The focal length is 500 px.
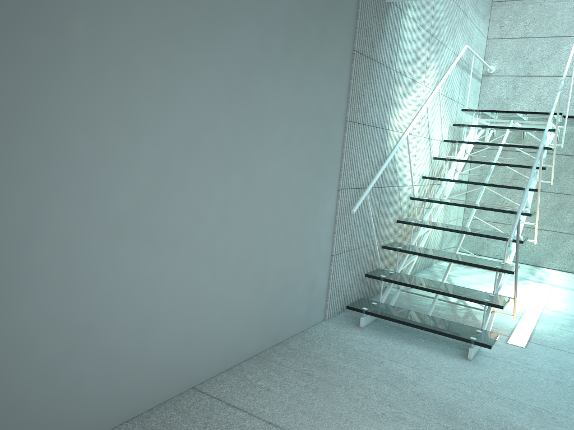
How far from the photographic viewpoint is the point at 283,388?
2133mm

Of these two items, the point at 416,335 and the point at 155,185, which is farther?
the point at 416,335

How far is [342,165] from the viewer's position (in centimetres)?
294

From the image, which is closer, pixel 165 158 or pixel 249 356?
pixel 165 158

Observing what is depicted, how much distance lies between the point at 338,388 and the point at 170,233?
102 cm

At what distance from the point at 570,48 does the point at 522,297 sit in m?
2.76

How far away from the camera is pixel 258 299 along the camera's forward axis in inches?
94.4

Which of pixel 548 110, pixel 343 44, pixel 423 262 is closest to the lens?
pixel 343 44

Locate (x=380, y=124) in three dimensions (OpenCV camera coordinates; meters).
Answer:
(0.63, -0.49, 3.33)

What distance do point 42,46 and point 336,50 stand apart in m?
1.70

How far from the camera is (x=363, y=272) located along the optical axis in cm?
343

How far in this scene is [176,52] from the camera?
174 cm

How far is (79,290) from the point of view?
5.06 feet

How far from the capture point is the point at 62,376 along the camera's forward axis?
1533 millimetres

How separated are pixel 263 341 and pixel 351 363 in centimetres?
45

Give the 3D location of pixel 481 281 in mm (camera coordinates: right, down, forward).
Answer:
(1730, 748, 4411)

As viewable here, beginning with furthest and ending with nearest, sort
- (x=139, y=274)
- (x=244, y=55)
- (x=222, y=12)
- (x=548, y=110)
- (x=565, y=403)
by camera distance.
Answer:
(x=548, y=110)
(x=565, y=403)
(x=244, y=55)
(x=222, y=12)
(x=139, y=274)

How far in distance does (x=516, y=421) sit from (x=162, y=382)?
1443mm

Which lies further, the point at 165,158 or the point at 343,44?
the point at 343,44

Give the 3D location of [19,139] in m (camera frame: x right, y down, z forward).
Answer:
(-0.71, -0.16, 1.32)

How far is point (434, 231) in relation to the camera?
15.7 feet

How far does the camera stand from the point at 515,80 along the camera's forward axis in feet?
17.7

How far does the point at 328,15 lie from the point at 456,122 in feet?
9.05
